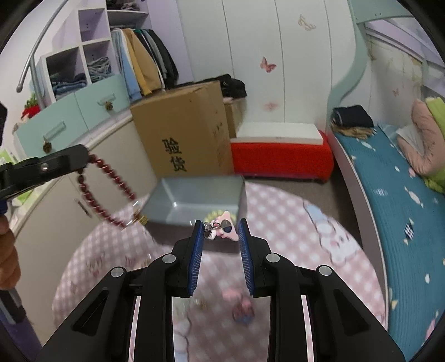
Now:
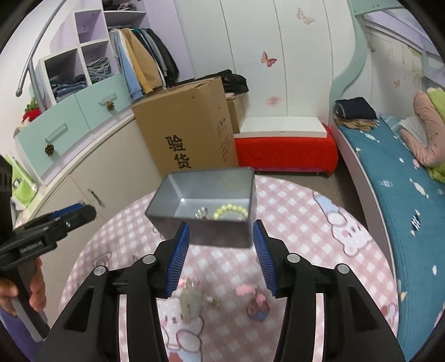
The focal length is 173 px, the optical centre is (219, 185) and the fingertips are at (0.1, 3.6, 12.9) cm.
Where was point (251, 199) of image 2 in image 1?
[240, 206]
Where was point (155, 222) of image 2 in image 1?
[147, 225]
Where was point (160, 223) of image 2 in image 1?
[152, 226]
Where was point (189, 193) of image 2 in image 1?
[181, 198]
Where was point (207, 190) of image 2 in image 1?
[199, 196]
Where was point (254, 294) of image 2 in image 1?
[239, 298]
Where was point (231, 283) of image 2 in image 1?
[218, 287]
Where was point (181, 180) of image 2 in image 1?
[174, 185]
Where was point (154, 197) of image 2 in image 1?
[148, 200]
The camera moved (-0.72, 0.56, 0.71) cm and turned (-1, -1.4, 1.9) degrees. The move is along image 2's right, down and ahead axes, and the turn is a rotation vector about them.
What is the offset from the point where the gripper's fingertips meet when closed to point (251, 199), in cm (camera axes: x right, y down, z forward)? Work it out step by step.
Same point in image 1: (240, 206)
Lens distortion: small
With the camera's turn undone = (240, 206) rotated by (1, 1.4, -1.9) degrees = (245, 202)
Shift in x = 245 - 251 = -6 px, too small to triangulate
Estimated depth ≈ 20.1 cm
Right of the camera = (x - centre x) * depth / focal length = (251 - 219) * 20.1 / 173 = 3.7 cm
Down from the camera = (y - centre y) * depth / focal length = (199 - 185) * 20.1 / 173 = 1.6 cm
From the fingertips = (right, down, depth) - fingertips = (3.7, 1.6, 20.1) - (0.1, 3.6, 12.9) = (3.6, -2.0, 7.2) cm
Between the fingers? no
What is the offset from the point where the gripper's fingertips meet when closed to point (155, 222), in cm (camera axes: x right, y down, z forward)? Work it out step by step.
Same point in image 1: (147, 225)
Lens distortion: small
With the camera's turn undone = (147, 225) rotated by (1, 1.4, -1.9) degrees = (153, 224)
Shift in x = 153 - 155 = -2 px, too small to triangulate
Estimated depth ≈ 22.6 cm
Right of the camera ≈ -9.0 cm
Down from the camera ≈ 5.3 cm
From the fingertips = (right, down, depth) - fingertips = (-9.0, 5.3, 22.6) - (0.1, 3.6, 12.9) = (-9.1, 1.7, 9.7) cm
Between the fingers? no
